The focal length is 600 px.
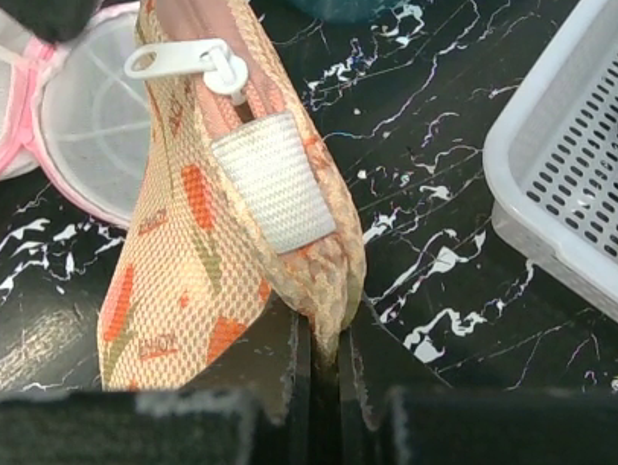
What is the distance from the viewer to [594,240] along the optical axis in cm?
40.3

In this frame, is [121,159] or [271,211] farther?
[121,159]

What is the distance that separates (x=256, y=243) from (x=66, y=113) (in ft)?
1.048

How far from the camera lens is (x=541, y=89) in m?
0.316

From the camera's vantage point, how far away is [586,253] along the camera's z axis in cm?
28.7

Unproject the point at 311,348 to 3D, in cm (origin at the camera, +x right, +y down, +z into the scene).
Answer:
(0.0, 2.0, 10.4)

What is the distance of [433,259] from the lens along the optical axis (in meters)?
0.391

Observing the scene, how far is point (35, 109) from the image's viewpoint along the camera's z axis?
1.210 feet

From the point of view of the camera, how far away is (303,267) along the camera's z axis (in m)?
0.103

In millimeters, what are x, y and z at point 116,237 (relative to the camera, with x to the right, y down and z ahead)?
(-120, 3, 378)

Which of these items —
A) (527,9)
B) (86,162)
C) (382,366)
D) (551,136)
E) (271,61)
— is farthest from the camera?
(527,9)

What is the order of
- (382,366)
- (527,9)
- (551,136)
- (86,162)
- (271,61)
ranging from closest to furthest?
(382,366) → (271,61) → (86,162) → (551,136) → (527,9)

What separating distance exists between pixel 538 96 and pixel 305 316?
25.6cm

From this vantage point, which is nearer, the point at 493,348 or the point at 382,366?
the point at 382,366

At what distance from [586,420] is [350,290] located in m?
0.074

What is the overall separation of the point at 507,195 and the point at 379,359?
22.5 cm

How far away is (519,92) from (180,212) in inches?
8.18

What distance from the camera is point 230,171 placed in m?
0.104

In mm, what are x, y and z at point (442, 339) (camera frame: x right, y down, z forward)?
(84, 67, 376)

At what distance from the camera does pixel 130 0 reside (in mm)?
434

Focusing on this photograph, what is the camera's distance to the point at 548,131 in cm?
41.4
